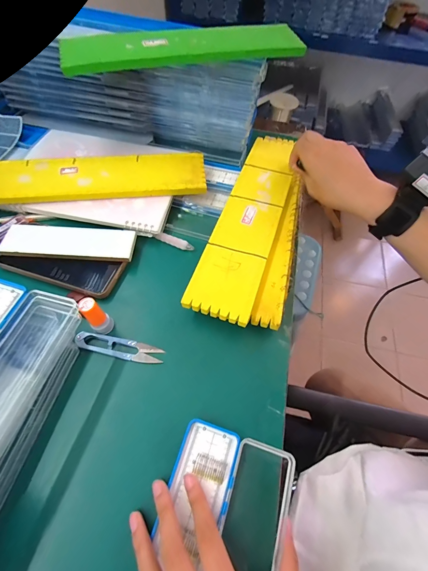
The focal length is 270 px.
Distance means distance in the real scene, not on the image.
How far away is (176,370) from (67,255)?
0.210 metres

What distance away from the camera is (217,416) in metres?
0.297

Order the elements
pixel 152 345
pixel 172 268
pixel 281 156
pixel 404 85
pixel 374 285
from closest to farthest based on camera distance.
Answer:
pixel 152 345 < pixel 172 268 < pixel 281 156 < pixel 374 285 < pixel 404 85

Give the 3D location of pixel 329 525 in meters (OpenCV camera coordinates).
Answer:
(0.121, 0.252, 0.284)

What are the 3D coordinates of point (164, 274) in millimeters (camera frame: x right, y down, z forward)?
(-69, -15, 379)

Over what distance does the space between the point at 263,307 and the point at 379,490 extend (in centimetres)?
20.7

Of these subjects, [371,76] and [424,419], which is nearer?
[424,419]

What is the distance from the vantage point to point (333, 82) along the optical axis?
1525 mm

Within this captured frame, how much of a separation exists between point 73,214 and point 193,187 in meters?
0.181

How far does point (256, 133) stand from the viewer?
549mm

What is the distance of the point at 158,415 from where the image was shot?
292 mm

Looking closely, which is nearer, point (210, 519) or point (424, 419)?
point (210, 519)

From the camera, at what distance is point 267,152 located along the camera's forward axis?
0.460 m

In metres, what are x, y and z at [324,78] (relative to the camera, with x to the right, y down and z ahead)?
(0.629, -1.176, 1.533)

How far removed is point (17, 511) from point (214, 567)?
0.593 ft

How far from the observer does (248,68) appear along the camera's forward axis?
40.0cm

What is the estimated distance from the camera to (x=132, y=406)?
0.291 metres

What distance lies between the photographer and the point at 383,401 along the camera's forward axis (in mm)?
965

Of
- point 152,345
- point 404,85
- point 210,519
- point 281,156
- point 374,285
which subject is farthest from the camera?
point 404,85

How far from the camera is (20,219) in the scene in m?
0.394

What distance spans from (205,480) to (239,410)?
7.3 centimetres

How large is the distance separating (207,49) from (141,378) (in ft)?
1.480
